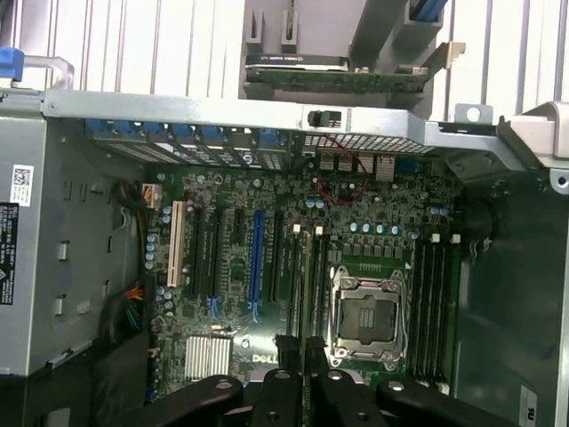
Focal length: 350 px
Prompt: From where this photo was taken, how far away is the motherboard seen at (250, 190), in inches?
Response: about 14.2 inches

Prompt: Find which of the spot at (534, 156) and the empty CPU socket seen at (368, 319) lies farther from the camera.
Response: the empty CPU socket seen at (368, 319)

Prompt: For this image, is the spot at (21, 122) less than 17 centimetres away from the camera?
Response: no

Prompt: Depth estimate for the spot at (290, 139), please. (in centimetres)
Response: about 25.3 centimetres

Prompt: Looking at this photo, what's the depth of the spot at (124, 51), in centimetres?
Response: about 38.3 centimetres

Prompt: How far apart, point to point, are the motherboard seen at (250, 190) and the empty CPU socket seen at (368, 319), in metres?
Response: about 0.178 metres

